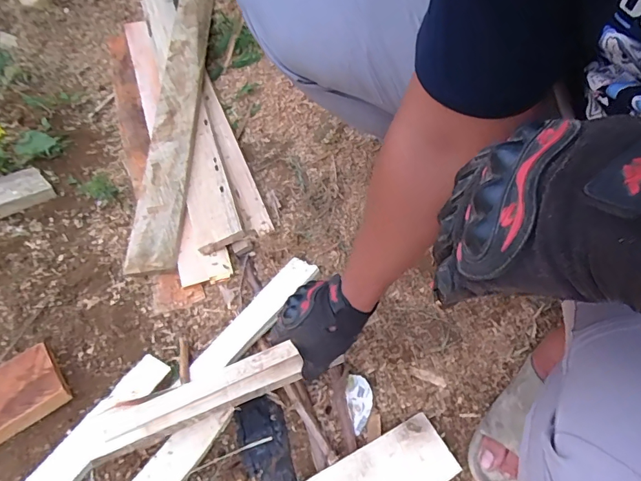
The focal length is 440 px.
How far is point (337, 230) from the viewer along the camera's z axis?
80.2 centimetres

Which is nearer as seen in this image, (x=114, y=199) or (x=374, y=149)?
(x=374, y=149)

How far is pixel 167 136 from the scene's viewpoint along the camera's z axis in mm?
977

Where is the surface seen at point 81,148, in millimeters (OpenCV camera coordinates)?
(-556, -219, 1073)

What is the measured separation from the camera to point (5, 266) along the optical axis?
33.50 inches

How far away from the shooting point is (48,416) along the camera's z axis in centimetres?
68.8

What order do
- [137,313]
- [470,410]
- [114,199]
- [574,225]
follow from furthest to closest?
[114,199], [137,313], [470,410], [574,225]

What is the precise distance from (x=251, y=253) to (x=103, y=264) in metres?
0.27

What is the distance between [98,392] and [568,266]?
0.72m

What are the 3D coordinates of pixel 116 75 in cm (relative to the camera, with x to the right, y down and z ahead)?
(-54.8, -45.0, 121.6)

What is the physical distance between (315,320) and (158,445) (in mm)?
294

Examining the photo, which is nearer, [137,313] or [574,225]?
[574,225]

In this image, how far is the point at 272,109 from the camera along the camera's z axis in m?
0.99

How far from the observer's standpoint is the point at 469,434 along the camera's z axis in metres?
0.61

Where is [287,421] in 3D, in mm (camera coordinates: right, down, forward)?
(-44, 253, 655)

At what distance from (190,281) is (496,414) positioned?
53.7 cm

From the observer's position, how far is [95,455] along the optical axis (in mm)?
582

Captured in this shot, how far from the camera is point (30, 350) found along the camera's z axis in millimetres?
698

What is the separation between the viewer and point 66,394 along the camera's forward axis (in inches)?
26.95

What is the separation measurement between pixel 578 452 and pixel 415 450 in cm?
43.0

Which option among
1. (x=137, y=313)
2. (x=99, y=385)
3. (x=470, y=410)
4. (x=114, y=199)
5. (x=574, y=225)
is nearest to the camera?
(x=574, y=225)

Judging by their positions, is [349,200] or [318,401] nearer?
[318,401]

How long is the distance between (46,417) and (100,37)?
3.779 ft
